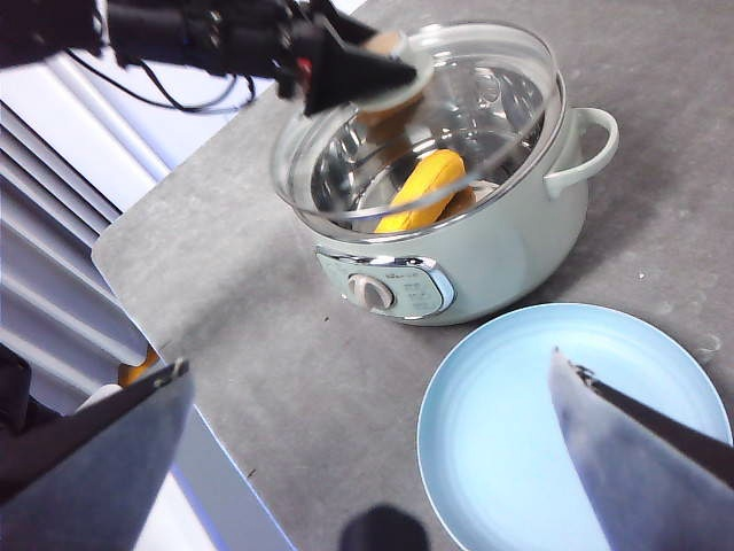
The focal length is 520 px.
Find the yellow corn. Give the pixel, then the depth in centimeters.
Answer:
(423, 191), 45.7 centimeters

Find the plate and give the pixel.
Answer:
(505, 426)

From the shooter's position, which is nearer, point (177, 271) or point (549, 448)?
point (549, 448)

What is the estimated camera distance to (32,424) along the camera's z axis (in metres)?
0.463

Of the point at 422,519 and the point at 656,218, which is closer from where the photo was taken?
the point at 422,519

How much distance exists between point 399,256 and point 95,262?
589 millimetres

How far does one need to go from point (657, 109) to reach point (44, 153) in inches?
53.63

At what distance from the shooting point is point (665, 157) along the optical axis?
47.6 cm

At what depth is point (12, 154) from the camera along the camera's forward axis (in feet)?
4.121

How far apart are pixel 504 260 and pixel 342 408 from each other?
19.2 cm

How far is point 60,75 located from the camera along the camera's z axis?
1.237 meters

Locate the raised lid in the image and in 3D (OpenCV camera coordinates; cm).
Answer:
(459, 103), at (7.9, -16.2, 49.5)

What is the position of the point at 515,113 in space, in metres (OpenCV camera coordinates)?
(0.123, -0.142, 0.459)

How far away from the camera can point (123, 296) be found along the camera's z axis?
2.259 feet

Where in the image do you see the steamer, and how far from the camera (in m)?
[505,246], 0.375 m

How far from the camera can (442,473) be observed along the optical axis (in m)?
0.375

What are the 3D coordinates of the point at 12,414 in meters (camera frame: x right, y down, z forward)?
(-0.299, 0.116, 0.425)

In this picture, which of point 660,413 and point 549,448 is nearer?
point 660,413

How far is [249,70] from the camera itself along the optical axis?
14.19 inches

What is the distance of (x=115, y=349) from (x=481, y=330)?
5.073 ft

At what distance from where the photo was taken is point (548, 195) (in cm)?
36.8
